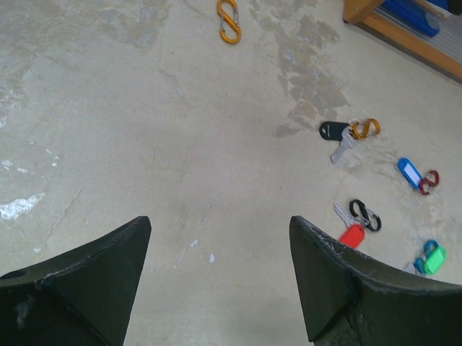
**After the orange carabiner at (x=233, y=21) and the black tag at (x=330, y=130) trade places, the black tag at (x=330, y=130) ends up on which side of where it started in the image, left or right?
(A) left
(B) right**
A

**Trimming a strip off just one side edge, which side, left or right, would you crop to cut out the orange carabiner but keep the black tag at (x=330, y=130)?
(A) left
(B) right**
A

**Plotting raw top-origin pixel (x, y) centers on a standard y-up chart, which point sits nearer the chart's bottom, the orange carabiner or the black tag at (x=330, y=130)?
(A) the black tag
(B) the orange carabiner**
B

